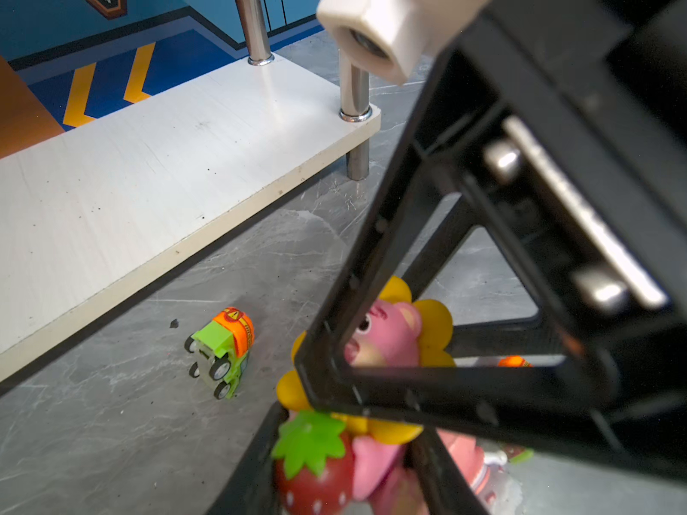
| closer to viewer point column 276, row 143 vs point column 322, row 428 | Point column 322, row 428 |
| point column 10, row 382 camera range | 21 cm |
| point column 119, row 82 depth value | 42 cm |
